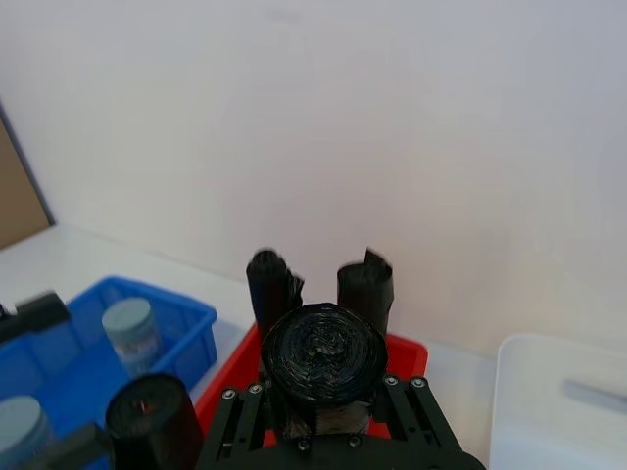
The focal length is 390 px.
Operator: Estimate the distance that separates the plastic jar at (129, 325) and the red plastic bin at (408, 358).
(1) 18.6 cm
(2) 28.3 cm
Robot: (2) 28.3 cm
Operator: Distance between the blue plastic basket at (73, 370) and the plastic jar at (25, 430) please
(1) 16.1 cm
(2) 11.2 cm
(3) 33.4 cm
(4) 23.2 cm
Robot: (1) 16.1 cm
